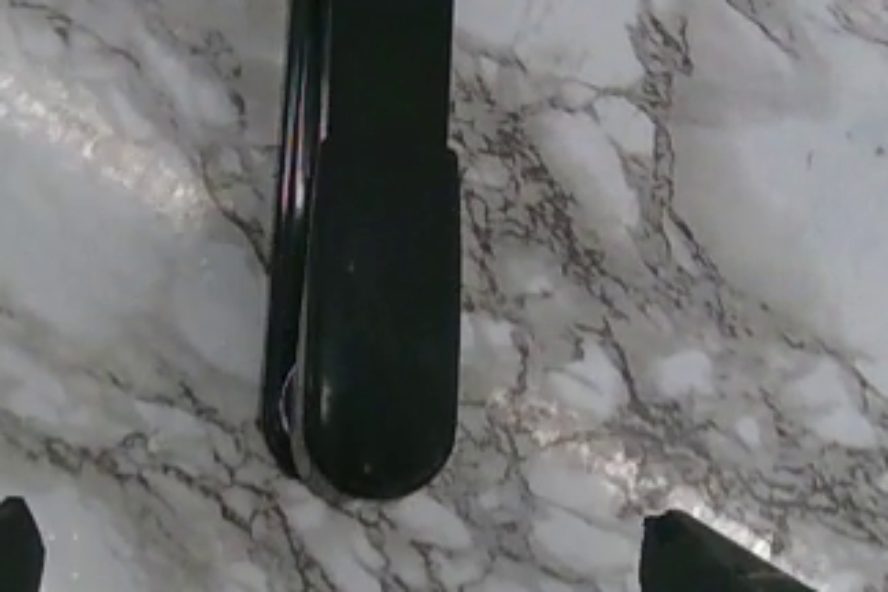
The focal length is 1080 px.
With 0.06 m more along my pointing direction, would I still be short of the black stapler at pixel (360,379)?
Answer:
No
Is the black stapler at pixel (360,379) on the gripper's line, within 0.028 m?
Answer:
Yes
